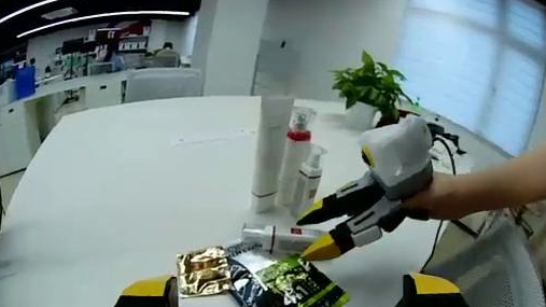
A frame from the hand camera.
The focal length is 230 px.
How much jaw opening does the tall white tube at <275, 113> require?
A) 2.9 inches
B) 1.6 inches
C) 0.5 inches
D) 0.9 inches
B)
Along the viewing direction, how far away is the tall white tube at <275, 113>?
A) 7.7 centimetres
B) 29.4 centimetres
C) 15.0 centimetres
B)
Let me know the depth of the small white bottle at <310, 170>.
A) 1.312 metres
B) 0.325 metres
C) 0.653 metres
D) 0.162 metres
B)
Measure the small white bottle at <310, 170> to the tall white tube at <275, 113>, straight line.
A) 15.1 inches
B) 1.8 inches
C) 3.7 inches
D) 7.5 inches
C)
